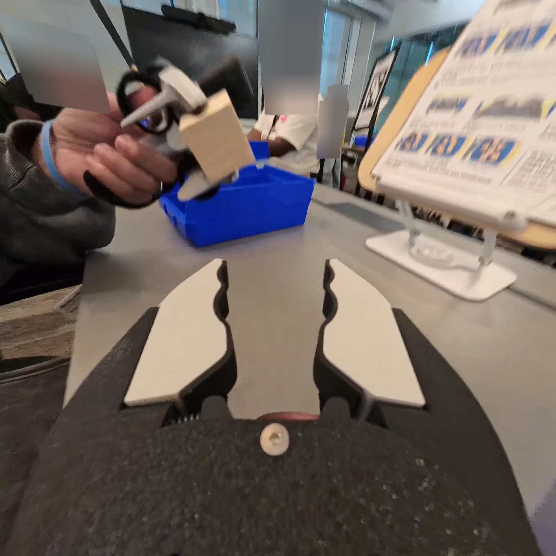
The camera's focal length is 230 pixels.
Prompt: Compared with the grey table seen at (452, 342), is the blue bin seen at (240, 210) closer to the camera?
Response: no

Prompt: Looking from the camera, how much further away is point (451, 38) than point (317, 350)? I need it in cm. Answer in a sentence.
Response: Point (451, 38) is 450 cm farther back.

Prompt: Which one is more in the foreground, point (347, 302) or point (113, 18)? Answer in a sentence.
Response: The closer one is point (347, 302).

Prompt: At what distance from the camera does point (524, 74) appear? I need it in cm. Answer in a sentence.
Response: Its depth is about 30 cm.

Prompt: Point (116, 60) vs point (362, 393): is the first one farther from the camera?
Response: yes

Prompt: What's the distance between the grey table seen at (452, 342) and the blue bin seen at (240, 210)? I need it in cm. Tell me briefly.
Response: Around 38 cm.

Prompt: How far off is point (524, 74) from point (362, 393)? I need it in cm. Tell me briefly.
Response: 48 cm

